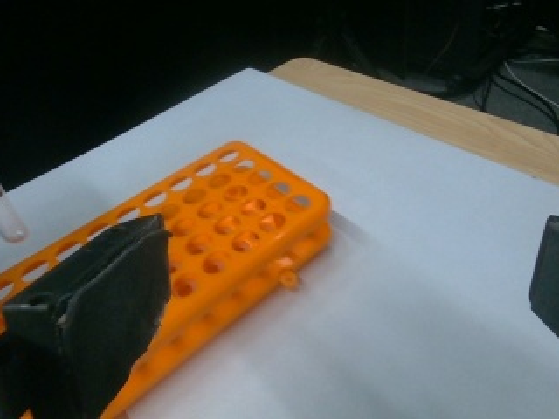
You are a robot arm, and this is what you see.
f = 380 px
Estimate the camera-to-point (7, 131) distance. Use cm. 90.6 cm
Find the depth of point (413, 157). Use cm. 34.6 cm
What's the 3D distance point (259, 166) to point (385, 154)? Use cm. 13.1 cm
